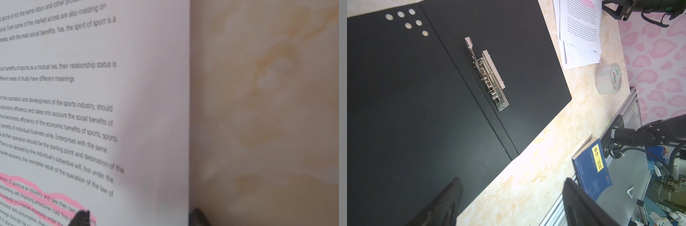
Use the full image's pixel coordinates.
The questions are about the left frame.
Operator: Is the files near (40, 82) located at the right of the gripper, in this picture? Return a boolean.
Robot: false
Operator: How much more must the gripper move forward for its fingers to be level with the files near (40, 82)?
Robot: around 6.8 centimetres
